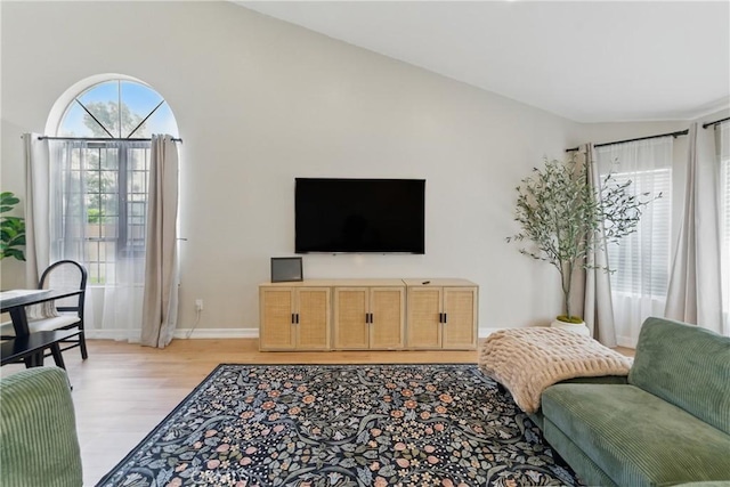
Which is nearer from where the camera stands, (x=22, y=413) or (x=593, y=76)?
(x=22, y=413)

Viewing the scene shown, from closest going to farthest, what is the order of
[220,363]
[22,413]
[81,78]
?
[22,413] → [220,363] → [81,78]

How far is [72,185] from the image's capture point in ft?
11.3

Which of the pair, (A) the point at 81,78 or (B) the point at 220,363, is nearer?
(B) the point at 220,363

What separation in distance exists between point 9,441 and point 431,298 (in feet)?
9.69

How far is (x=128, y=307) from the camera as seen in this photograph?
3484 mm

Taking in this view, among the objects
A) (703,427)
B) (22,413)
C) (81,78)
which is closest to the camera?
(22,413)

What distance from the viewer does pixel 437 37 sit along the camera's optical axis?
301 cm

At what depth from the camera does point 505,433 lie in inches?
74.5

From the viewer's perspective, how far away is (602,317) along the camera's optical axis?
344 cm

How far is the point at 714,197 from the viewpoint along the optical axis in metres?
2.83

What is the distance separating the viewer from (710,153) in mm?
2857

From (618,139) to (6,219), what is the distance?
702 cm

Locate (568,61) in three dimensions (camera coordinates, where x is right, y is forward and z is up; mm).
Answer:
(1910, 2836, 1712)

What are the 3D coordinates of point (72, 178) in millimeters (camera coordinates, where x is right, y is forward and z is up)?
(-3344, 3455, 743)

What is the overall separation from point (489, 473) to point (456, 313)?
5.78 feet

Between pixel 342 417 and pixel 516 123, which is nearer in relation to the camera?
pixel 342 417

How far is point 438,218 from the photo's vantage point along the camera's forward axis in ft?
12.0

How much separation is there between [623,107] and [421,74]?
7.36ft

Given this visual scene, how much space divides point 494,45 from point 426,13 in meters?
0.73

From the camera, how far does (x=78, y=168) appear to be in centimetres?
347

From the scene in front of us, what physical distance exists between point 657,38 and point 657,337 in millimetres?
2362

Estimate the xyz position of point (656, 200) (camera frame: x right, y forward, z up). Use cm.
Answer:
(316, 328, 47)
